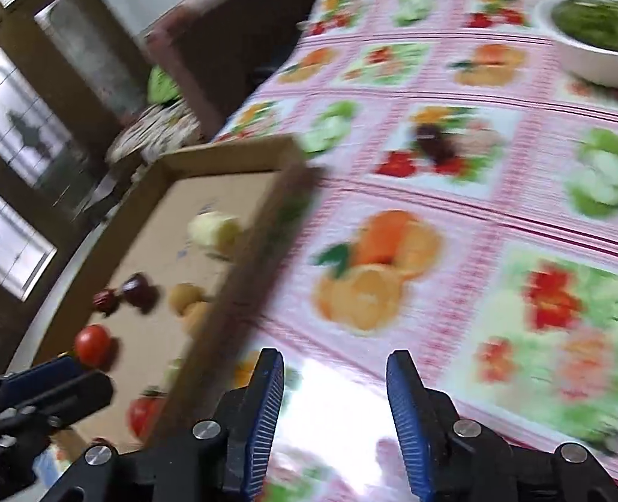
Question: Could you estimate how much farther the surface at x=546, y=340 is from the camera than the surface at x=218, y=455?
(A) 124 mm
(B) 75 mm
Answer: B

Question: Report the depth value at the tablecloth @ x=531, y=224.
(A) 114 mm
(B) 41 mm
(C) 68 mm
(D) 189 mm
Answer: D

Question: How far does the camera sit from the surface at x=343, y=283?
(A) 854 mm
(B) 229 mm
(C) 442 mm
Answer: B

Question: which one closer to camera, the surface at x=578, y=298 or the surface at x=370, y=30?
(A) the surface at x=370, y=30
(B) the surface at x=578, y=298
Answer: B

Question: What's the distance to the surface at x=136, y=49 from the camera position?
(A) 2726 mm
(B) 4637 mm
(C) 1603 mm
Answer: A

